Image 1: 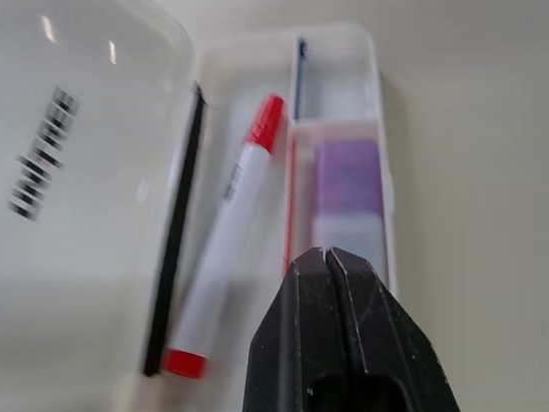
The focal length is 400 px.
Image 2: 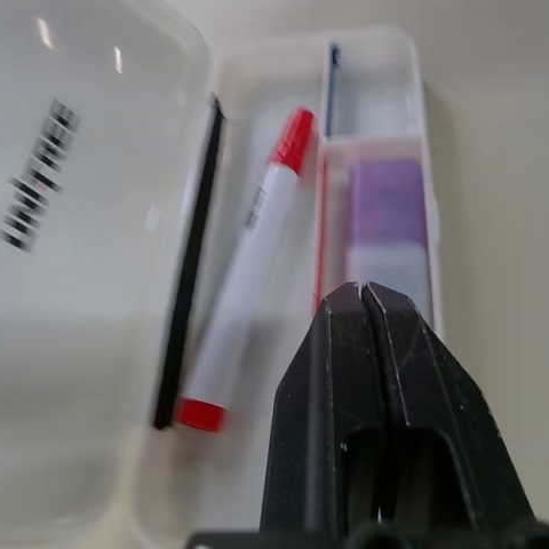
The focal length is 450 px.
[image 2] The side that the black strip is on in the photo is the left.
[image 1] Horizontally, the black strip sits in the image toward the left.
